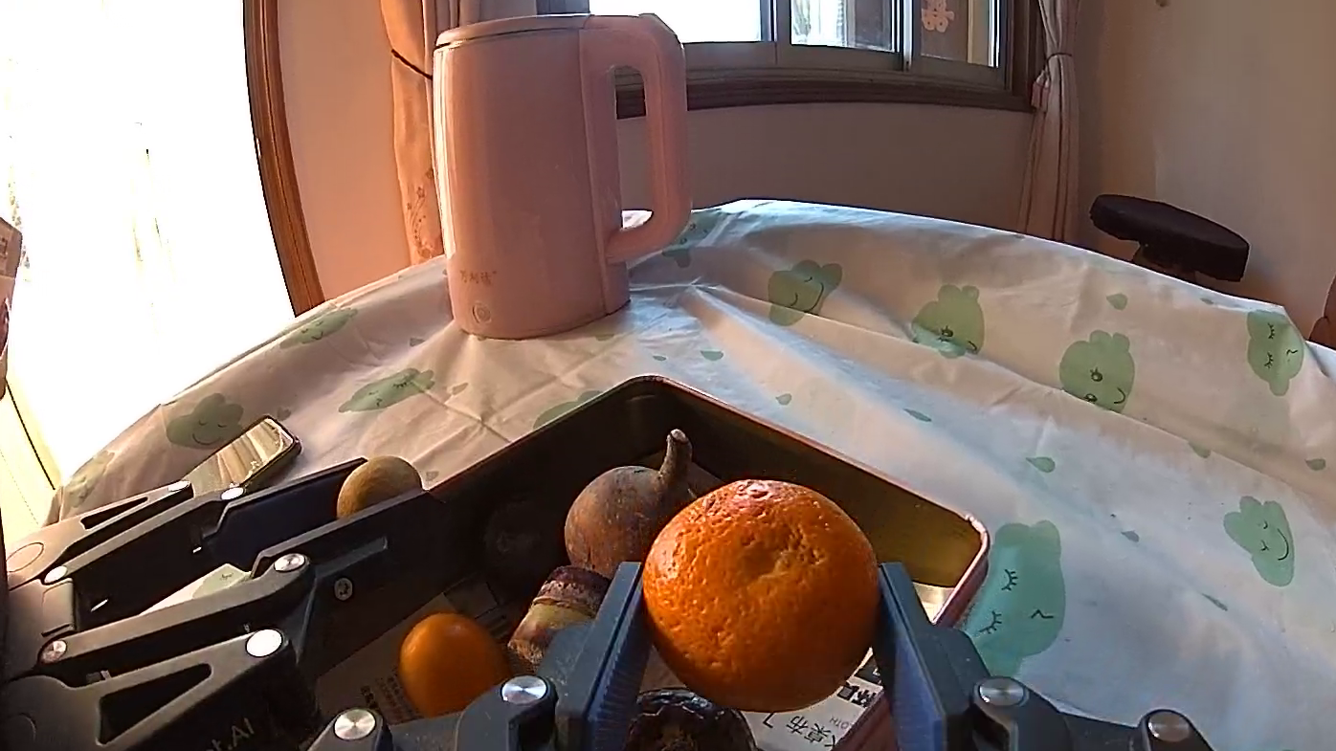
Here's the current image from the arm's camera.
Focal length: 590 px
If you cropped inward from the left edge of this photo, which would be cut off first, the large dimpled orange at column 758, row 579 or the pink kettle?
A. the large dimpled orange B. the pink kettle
B
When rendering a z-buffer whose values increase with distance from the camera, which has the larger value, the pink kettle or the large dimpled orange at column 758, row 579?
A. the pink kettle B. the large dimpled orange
A
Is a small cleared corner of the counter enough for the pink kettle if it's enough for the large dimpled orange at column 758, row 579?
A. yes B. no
B
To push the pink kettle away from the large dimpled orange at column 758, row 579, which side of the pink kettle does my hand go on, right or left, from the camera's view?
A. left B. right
B
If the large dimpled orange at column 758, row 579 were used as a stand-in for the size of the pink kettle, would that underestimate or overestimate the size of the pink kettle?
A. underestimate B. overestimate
A
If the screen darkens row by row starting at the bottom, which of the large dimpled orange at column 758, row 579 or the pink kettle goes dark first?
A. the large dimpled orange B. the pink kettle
A
